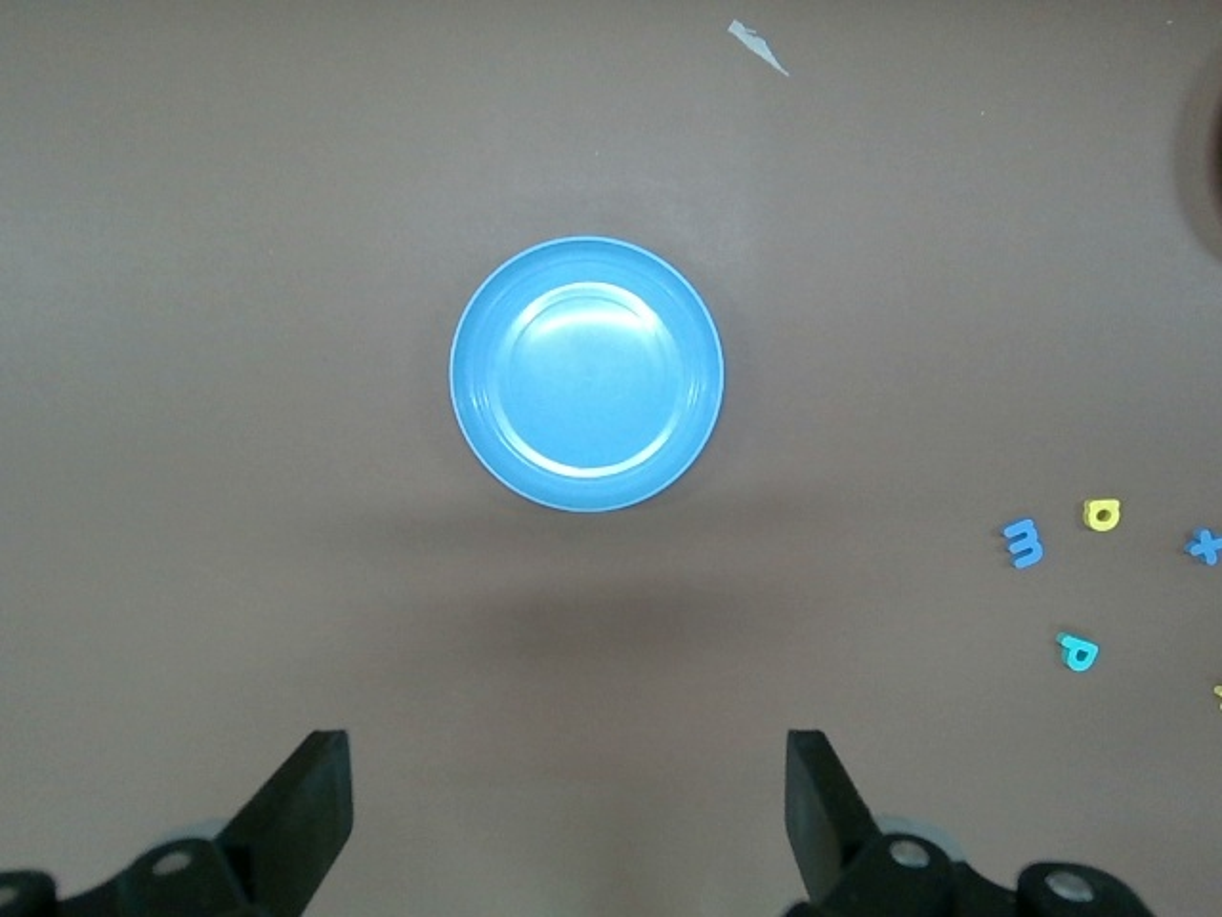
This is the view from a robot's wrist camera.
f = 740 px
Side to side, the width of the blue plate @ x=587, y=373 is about 0.20 m.
